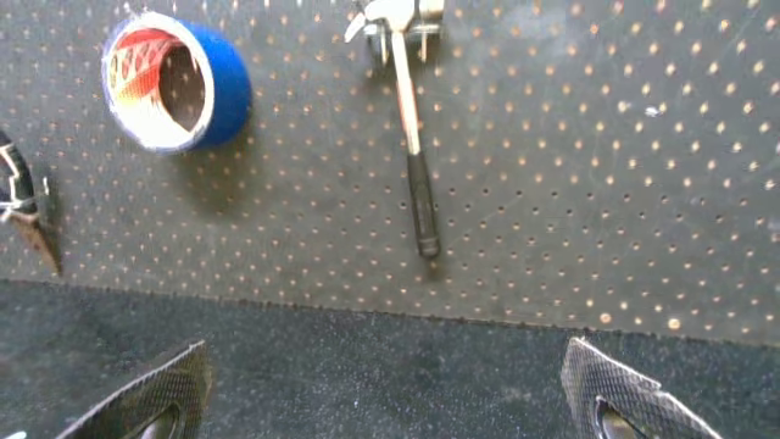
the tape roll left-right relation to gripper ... left
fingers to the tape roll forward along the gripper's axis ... 26 centimetres
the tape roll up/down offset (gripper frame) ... up 2 centimetres
